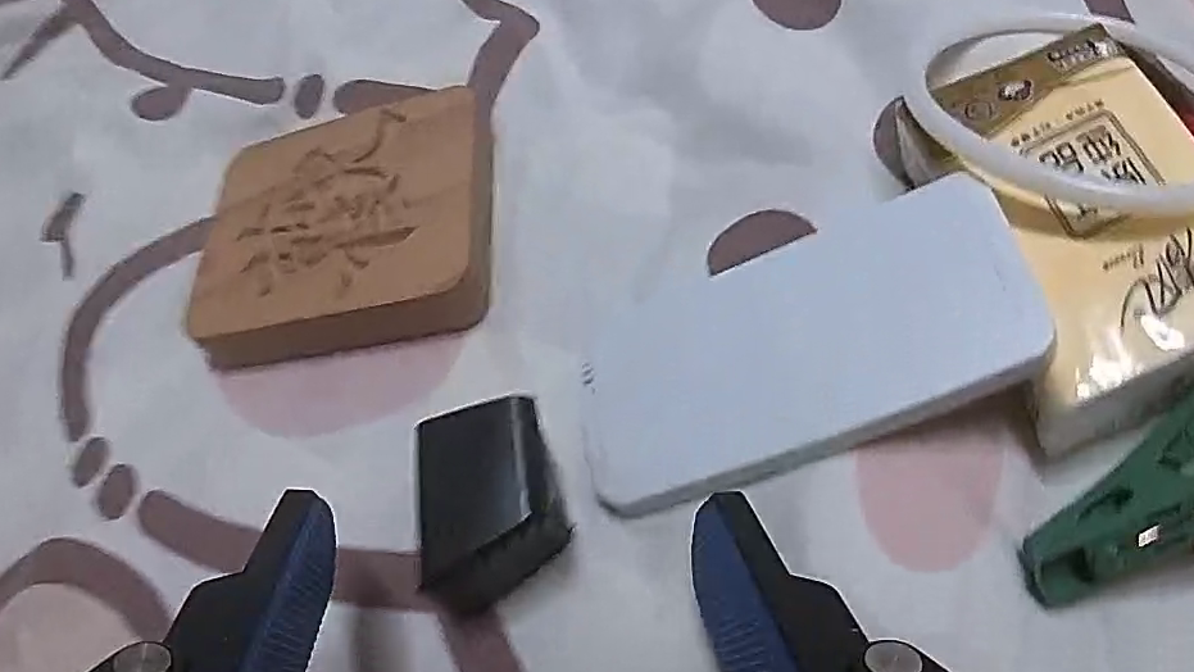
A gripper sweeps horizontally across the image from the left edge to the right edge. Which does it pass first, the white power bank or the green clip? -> the white power bank
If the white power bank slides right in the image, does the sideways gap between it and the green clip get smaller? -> yes
